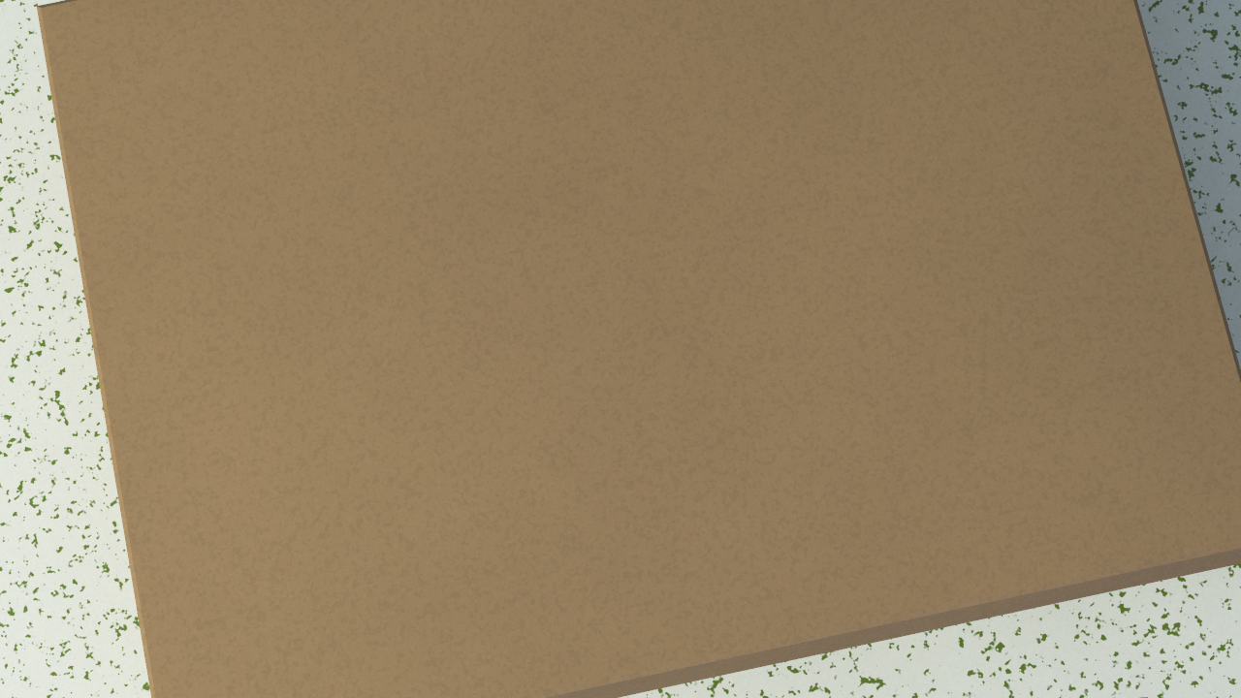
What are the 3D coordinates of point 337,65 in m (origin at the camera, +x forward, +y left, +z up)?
(0.384, 0.046, 0.046)

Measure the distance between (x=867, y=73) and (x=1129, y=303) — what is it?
56 mm

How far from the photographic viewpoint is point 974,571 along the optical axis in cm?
36.4

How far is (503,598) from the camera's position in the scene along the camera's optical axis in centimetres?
36.4

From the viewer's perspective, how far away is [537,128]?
14.99 inches

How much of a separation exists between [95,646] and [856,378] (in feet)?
0.437

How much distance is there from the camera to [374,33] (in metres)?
0.385

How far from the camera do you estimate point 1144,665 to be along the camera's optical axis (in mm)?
389

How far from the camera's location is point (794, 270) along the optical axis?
0.375m

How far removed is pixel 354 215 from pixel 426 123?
0.75 inches

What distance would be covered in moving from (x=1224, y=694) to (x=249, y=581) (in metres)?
0.159

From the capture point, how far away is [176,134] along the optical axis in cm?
38.1

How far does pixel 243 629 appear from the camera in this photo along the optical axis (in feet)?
1.191

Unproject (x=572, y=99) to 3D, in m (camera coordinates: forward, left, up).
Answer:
(0.382, 0.008, 0.040)

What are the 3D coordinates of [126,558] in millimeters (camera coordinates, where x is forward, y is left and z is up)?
(395, 82, -35)

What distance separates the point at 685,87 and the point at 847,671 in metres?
0.099

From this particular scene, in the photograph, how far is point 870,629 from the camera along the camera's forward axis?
365mm

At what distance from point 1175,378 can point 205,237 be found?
0.155 m
